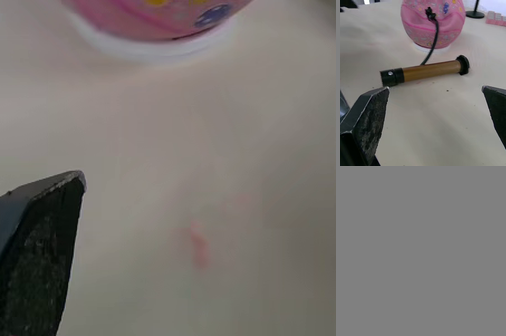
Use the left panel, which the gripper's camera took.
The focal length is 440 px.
1. At what distance from the camera does the spot at (x=168, y=240) appear?
185 mm
2. Does the spot at (x=70, y=49) or the spot at (x=18, y=191) sit farther from the camera?
the spot at (x=70, y=49)
3. Who's closer to the camera, the spot at (x=198, y=6) or the spot at (x=7, y=260)?
the spot at (x=7, y=260)
